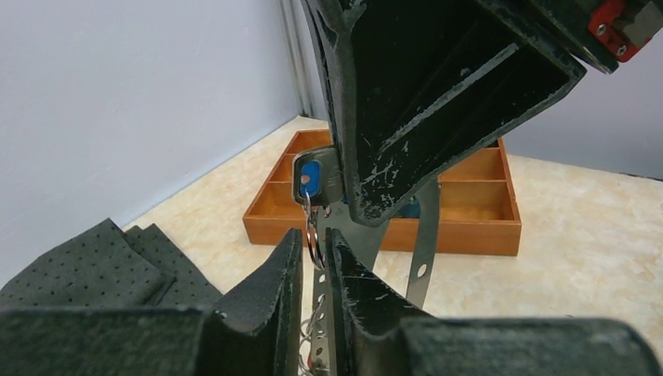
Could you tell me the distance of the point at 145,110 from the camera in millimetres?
676

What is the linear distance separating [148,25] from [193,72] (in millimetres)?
111

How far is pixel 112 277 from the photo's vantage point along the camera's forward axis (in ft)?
1.605

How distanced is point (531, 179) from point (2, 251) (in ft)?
2.543

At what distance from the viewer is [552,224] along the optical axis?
0.520m

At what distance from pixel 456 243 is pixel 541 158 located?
12.26 inches

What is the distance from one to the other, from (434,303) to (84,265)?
1.420 ft

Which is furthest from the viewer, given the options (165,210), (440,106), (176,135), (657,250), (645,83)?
(176,135)

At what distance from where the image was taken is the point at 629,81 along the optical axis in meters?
0.571

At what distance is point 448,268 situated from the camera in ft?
1.584

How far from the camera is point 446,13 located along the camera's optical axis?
9.9 cm

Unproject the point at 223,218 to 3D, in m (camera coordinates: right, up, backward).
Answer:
(-0.173, -0.049, -0.640)

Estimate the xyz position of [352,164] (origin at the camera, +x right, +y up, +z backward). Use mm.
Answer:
(6, 7, -124)

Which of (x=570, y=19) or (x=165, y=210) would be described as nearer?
(x=570, y=19)

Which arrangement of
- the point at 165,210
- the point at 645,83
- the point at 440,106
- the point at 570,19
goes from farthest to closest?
the point at 165,210, the point at 645,83, the point at 440,106, the point at 570,19

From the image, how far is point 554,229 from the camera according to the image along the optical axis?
20.12 inches

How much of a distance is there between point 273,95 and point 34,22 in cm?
46.4

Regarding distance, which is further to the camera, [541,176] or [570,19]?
[541,176]

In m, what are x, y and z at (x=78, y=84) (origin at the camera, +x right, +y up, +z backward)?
(-0.379, 0.154, -0.583)

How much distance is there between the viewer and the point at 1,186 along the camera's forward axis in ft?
1.760

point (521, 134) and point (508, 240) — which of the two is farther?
point (521, 134)

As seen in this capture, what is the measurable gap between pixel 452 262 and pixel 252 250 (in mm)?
266

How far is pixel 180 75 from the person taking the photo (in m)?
0.711
